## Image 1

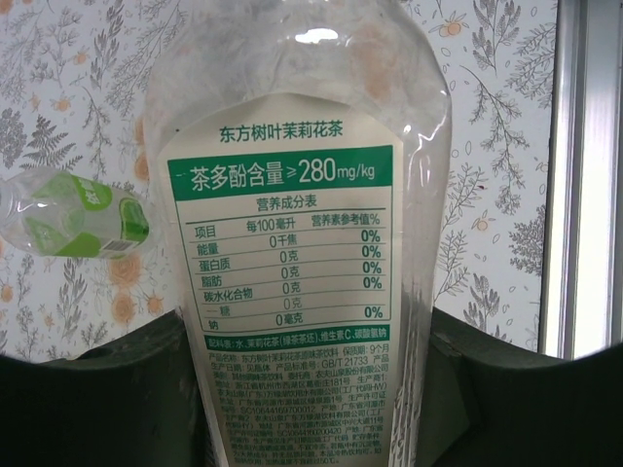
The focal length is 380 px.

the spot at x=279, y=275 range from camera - 8 centimetres.
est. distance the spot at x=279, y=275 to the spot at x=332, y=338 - 2 centimetres.
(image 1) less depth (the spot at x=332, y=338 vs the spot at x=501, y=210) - The spot at x=332, y=338.
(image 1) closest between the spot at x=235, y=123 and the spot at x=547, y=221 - The spot at x=235, y=123.
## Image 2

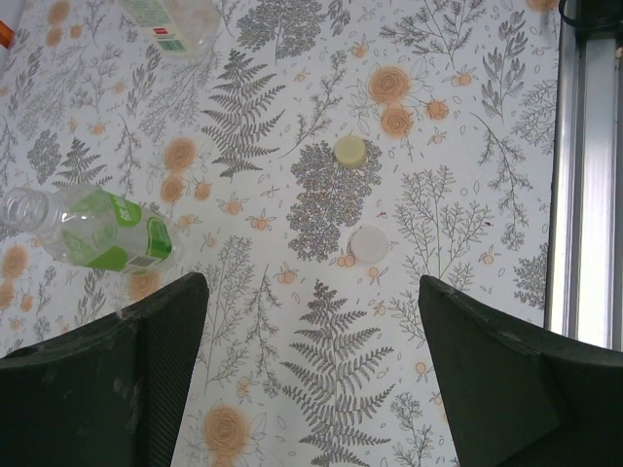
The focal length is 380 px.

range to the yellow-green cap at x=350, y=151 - 36 centimetres.
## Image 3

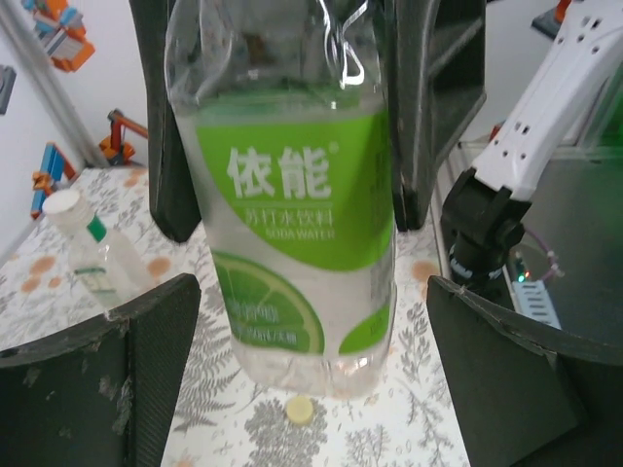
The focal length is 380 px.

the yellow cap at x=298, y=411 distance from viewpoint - 41 centimetres.
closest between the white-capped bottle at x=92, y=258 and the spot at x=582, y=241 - The white-capped bottle at x=92, y=258.
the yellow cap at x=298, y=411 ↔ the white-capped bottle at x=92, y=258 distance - 29 centimetres.
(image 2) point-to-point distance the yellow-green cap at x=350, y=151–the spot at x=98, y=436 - 32 centimetres.
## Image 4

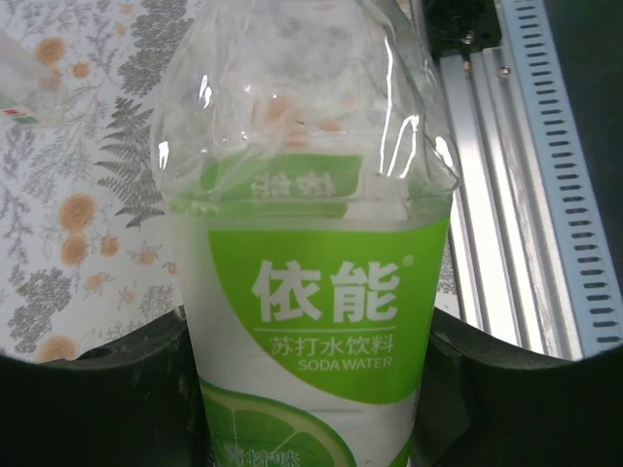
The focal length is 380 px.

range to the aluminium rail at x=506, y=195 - 35 centimetres.
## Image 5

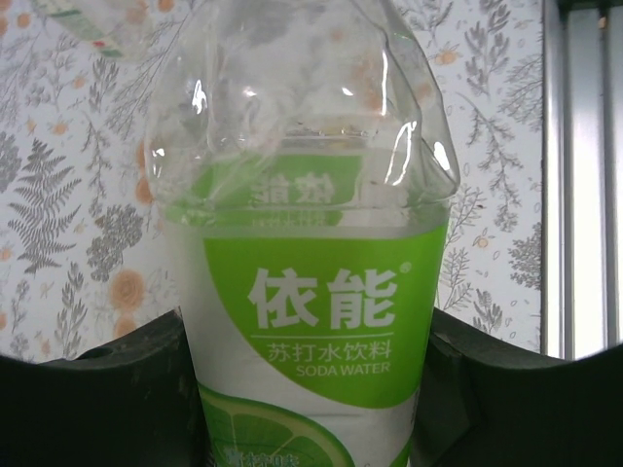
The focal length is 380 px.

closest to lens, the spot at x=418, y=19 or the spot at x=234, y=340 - The spot at x=234, y=340.
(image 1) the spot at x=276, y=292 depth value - 8 centimetres.
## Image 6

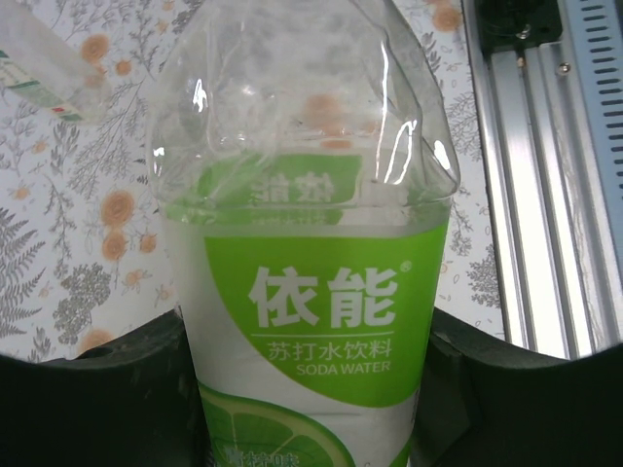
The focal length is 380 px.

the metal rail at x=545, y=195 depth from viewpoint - 33 centimetres.
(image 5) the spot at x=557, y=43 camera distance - 32 centimetres.
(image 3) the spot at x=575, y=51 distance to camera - 36 centimetres.
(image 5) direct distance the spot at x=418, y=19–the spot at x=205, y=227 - 37 centimetres.
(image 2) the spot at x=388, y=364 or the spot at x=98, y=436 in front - The spot at x=98, y=436.
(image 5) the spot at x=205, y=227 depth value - 7 centimetres.
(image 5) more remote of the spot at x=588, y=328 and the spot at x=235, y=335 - The spot at x=588, y=328.
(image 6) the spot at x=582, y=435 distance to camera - 4 centimetres.
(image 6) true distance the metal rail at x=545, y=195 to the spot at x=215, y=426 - 34 centimetres.
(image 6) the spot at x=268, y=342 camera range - 7 centimetres.
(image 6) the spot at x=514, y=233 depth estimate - 33 centimetres.
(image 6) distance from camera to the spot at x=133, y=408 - 6 centimetres.
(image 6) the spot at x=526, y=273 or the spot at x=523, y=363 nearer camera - The spot at x=523, y=363.
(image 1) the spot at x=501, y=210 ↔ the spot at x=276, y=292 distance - 27 centimetres.
